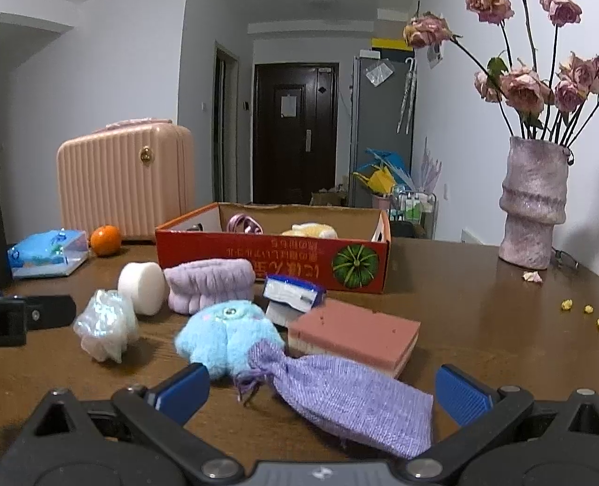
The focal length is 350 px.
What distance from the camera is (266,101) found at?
4.656m

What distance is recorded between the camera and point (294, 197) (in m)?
5.003

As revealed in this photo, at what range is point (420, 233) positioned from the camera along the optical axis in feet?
6.958

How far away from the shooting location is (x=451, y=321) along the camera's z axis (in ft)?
1.190

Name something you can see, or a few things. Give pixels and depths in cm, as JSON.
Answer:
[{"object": "purple knit pouch", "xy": [346, 396], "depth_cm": 18.7}, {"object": "lilac fluffy headband", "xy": [211, 284], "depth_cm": 36.0}, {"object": "pink sponge", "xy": [355, 335], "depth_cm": 27.7}, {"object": "blue plush toy", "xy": [226, 335], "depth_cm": 27.8}, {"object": "orange cardboard box", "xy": [275, 257], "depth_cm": 44.2}, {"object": "crinkly iridescent bag", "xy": [105, 321], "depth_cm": 26.5}]

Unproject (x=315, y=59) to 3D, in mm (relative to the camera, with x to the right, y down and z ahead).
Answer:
(181, -2589, 4385)

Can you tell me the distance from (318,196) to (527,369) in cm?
419.3

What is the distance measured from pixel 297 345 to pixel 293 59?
4.917 metres

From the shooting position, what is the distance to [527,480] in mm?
40

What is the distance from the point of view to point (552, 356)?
27.8 centimetres

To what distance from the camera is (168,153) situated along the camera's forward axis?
608 millimetres

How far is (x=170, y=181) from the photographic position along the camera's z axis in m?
0.628

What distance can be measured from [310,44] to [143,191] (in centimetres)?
458.7

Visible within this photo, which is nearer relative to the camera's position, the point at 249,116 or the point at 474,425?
the point at 474,425

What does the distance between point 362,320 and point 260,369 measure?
0.119 metres

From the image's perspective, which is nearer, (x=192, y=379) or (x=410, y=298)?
(x=192, y=379)

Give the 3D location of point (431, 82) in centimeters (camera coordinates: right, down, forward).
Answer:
(91.8, -118.9, 219.7)

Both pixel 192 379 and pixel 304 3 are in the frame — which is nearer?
pixel 192 379
